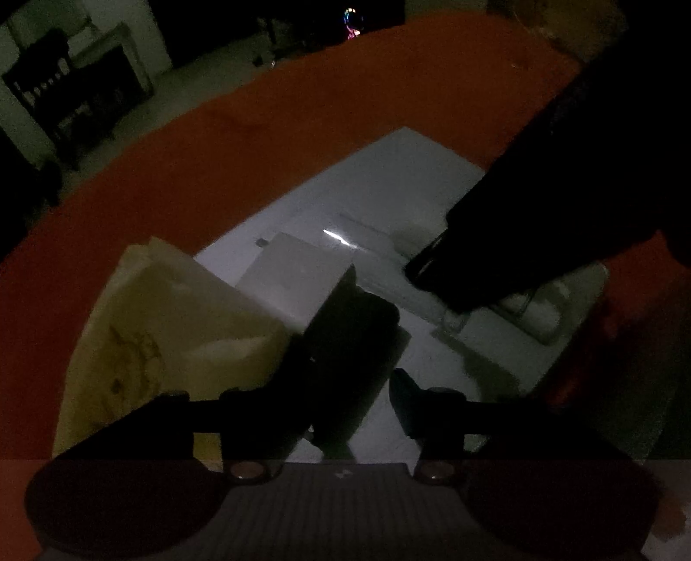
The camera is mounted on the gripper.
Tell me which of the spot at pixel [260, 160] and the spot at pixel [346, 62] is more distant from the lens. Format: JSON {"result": "spot at pixel [346, 62]"}
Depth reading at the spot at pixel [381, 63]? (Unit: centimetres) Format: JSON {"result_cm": 48.0}
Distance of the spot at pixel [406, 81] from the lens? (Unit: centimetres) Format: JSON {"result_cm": 43.7}
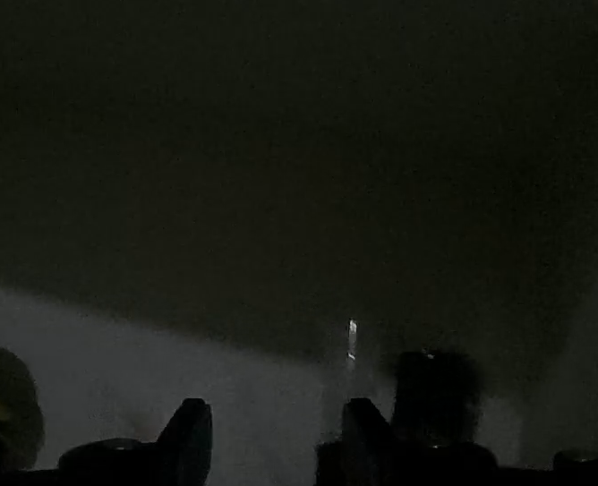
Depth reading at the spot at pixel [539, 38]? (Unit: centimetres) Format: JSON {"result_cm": 20.3}
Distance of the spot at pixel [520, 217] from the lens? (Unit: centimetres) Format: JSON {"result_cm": 26.0}
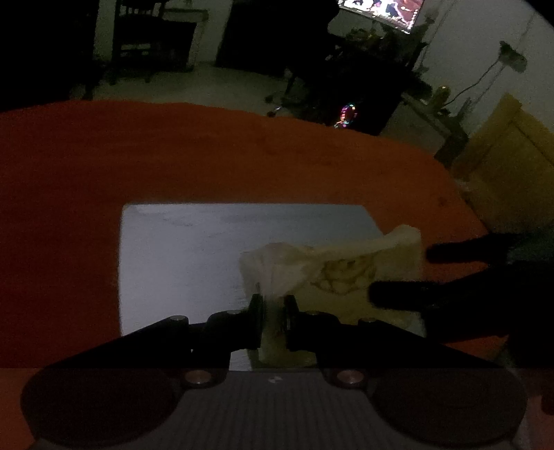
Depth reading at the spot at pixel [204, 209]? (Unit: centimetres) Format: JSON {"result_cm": 28.9}
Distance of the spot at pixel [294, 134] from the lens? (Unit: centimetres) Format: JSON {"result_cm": 57.2}
